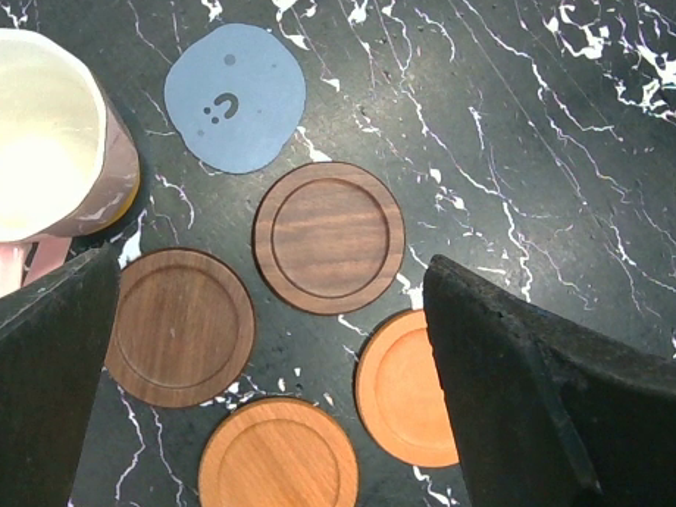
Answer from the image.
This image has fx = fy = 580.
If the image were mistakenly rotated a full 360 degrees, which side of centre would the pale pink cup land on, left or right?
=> left
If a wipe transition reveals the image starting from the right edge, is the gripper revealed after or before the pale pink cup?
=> before
